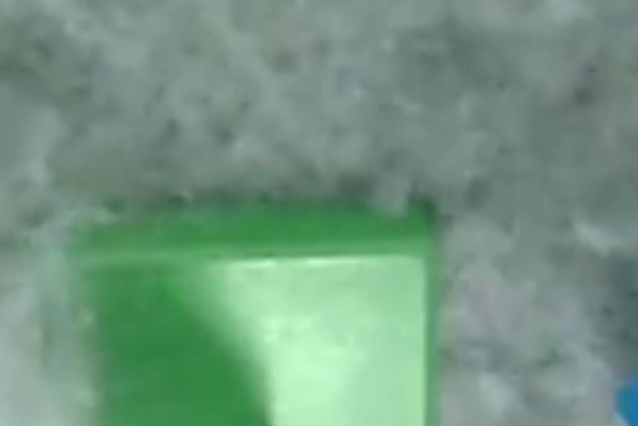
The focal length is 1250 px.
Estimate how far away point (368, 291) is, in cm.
10.4
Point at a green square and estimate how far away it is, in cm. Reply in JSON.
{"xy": [238, 325], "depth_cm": 10.5}
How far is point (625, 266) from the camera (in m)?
0.11
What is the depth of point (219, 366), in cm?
10.8
